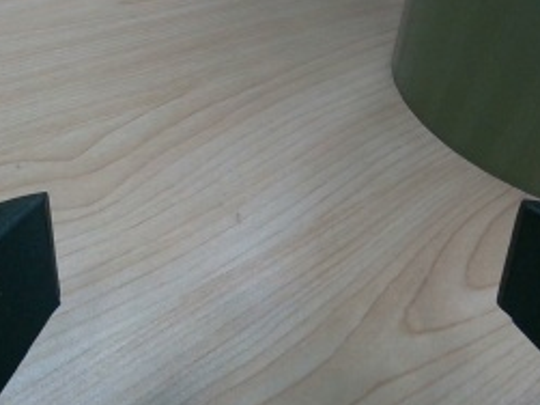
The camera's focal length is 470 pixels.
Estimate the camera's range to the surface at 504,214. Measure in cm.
Close to 17.5 centimeters.
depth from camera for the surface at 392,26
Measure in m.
About 0.266 meters.
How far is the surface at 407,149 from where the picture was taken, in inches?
Its depth is about 7.7 inches.
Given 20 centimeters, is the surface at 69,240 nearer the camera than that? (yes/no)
Yes.
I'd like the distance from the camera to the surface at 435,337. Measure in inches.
I'd estimate 5.4 inches.
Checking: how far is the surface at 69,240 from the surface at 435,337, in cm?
About 11.5 centimeters apart.
